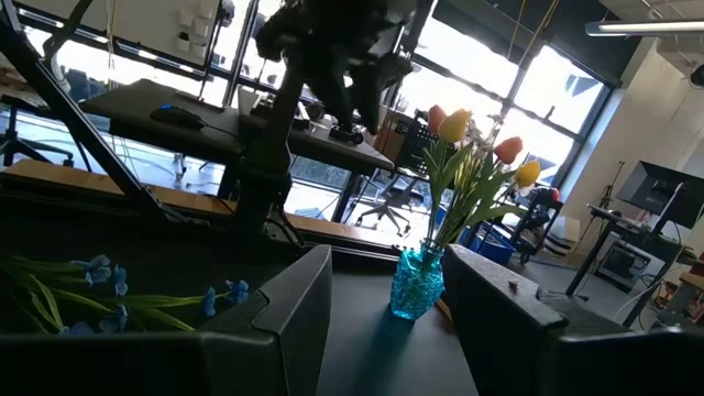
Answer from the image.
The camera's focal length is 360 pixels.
- L/R offset to the yellow tulip at column 453, row 127 (cm; count right as positive): 12
- the yellow tulip at column 453, row 127 camera distance (cm): 48
